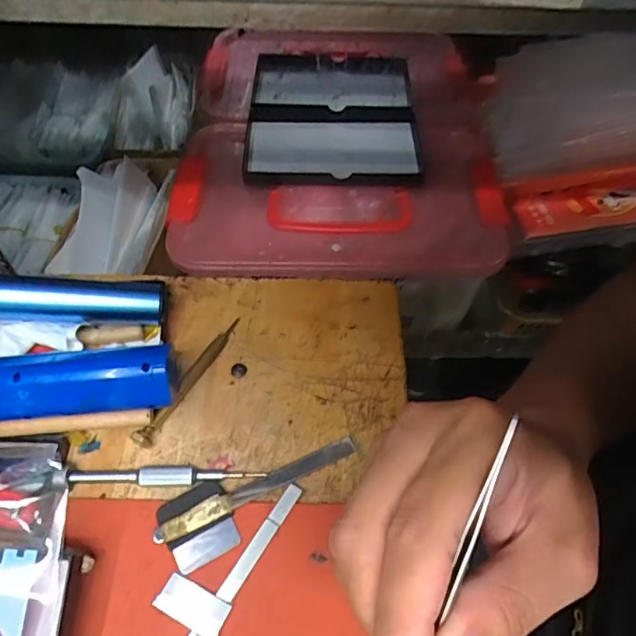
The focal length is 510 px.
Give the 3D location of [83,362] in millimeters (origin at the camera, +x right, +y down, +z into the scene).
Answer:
(-135, 25, 295)

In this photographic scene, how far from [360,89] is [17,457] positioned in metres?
0.458

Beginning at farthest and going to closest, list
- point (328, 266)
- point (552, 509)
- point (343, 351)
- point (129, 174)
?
point (129, 174), point (328, 266), point (343, 351), point (552, 509)

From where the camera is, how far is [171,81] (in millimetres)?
645

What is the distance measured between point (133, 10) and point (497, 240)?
330 millimetres

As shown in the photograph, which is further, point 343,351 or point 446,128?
point 446,128

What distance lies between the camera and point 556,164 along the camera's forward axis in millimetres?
496

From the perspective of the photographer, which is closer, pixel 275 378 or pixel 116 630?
pixel 116 630

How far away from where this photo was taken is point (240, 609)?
0.267 meters

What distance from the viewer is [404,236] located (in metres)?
0.461

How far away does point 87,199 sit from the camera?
489 millimetres

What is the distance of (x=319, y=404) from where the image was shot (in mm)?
341

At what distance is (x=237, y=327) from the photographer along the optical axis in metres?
0.371

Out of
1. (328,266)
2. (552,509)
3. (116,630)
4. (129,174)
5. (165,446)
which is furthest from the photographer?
(129,174)

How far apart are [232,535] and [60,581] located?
0.284 ft

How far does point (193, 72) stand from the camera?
66.6 centimetres

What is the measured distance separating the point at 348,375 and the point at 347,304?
5.9 centimetres

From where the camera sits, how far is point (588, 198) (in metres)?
0.505

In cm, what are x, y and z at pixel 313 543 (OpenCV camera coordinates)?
(-0.2, 12.6, 28.6)

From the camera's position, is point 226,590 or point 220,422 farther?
point 220,422

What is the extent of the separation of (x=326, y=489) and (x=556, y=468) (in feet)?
0.531

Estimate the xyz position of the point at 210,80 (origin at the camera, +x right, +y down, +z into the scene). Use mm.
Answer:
(-123, -273, 590)

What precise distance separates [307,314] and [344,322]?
28 millimetres
